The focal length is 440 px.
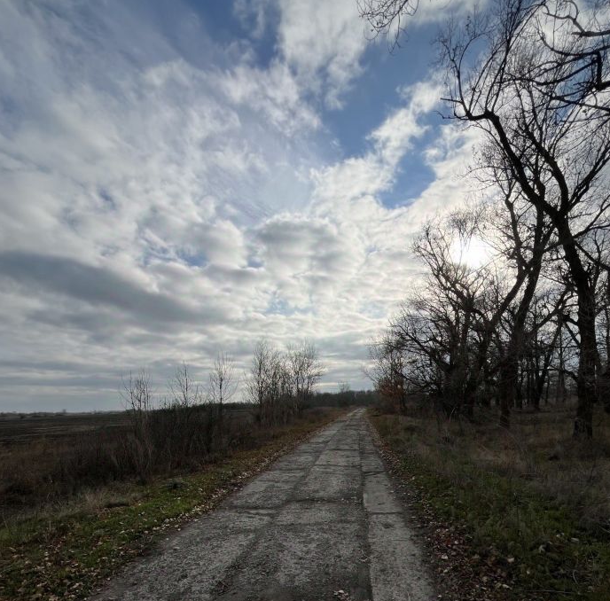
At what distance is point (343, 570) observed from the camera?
5251 mm

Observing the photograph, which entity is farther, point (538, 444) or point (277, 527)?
point (538, 444)

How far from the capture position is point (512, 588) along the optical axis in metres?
4.59

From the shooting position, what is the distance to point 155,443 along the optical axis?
1661 cm

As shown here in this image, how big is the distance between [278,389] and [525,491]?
39.1m

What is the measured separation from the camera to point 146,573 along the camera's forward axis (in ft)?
17.8

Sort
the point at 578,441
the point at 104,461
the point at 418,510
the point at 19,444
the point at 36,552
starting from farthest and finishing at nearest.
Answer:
the point at 19,444
the point at 104,461
the point at 578,441
the point at 418,510
the point at 36,552

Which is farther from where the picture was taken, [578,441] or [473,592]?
[578,441]

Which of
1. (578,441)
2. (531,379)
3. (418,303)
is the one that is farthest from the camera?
(531,379)

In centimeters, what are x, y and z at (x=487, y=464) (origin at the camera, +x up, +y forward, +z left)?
(-385, 1036, -426)

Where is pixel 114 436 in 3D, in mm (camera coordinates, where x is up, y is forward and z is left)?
(-5564, 17948, 7766)

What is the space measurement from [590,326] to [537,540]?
8060mm

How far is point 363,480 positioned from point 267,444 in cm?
1147

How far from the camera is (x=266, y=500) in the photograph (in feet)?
30.0

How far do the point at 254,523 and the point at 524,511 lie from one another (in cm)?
423

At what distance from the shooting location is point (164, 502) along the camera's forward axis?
9094 millimetres

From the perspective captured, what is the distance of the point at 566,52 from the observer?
5.50m

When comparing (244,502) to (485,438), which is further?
(485,438)

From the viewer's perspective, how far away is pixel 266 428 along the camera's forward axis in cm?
3167

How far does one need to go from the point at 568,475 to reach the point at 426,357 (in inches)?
631

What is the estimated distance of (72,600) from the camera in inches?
190

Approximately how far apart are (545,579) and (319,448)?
1471 centimetres

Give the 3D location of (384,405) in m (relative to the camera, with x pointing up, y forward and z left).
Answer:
(-14.77, 61.96, -11.12)
